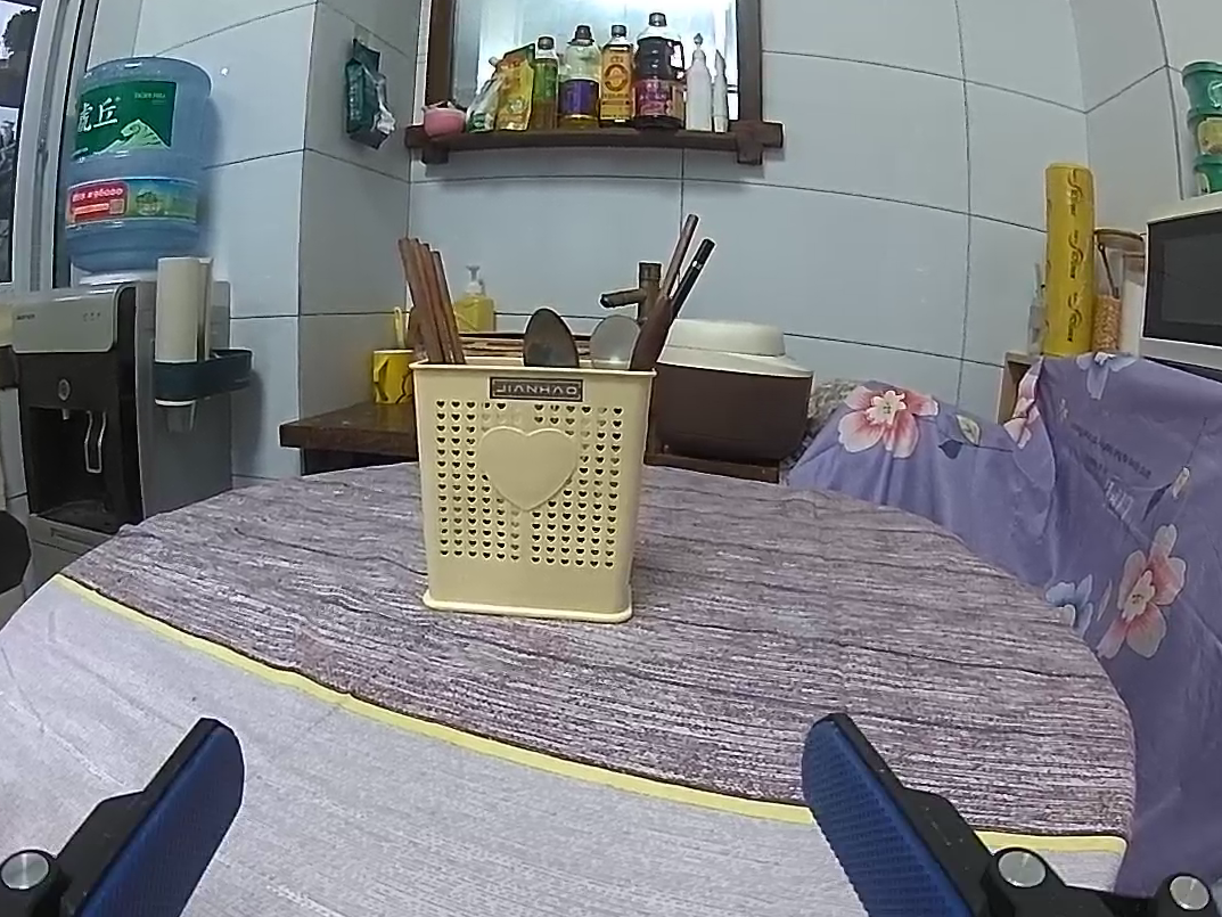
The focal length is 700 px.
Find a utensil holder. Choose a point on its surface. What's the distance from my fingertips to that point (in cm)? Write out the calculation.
Where the fingertips would meet: pixel (528, 716), depth ≈ 12.9 cm
Utensil holder: pixel (530, 458), depth ≈ 40.5 cm
Forward = object depth - fingertip depth = 40.5 - 12.9 = 27.6 cm
Right of the fingertips ≈ 0.3 cm
Down from the fingertips ≈ -7.4 cm
Total distance = sqrt(forward^2 + right^2 + down^2) = sqrt(27.6^2 + 0.3^2 + (-7.4)^2) = 28.6 cm
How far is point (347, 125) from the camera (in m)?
1.129
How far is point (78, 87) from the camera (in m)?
0.873
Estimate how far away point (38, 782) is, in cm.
23.9
